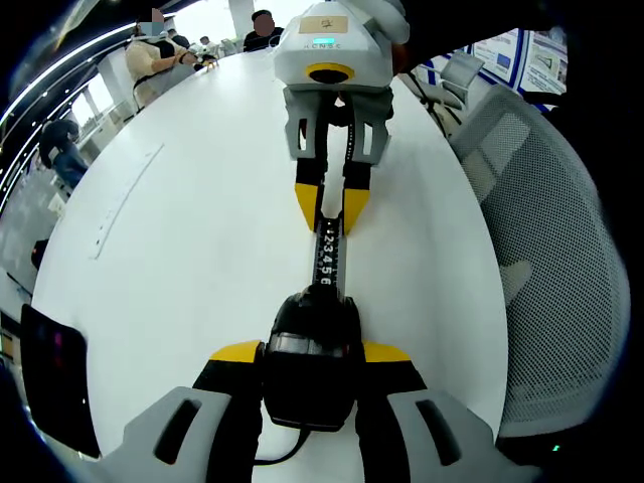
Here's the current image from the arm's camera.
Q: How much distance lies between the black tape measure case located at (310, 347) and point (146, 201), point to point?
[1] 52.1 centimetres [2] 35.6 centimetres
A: 2
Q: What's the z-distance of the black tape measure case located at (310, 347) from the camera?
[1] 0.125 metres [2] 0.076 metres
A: 2
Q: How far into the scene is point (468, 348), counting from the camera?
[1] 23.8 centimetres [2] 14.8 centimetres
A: 2
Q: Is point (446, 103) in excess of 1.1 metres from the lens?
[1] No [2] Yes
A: 2
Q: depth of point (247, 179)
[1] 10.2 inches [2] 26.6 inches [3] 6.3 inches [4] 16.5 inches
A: 1
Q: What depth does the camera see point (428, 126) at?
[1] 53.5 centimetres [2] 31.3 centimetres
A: 2
